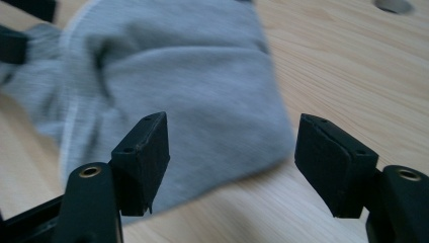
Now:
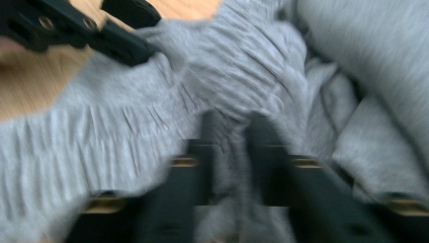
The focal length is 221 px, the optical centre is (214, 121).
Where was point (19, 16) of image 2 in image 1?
moved
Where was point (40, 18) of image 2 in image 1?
moved
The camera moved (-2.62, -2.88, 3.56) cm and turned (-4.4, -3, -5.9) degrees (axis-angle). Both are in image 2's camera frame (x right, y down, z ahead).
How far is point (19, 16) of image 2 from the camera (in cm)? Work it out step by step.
Match in image 1: it moved, so can't triangulate
Depth ≈ 11.4 cm
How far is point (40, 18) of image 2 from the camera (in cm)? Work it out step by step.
Match in image 1: it moved, so can't triangulate
Depth ≈ 12.0 cm
